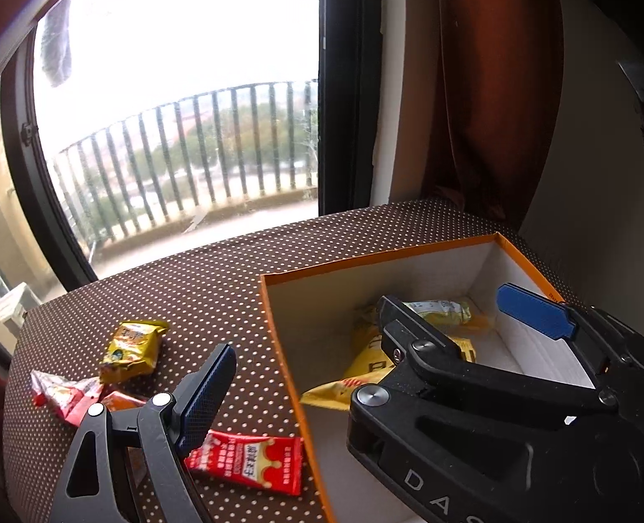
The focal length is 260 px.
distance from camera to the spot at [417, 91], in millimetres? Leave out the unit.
410
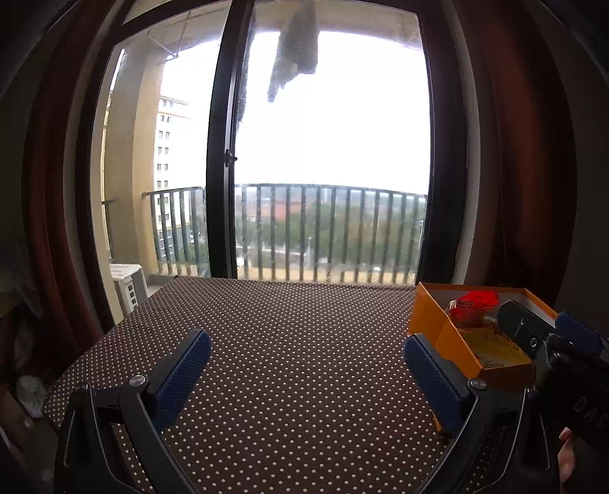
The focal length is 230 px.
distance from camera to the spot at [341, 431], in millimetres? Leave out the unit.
228
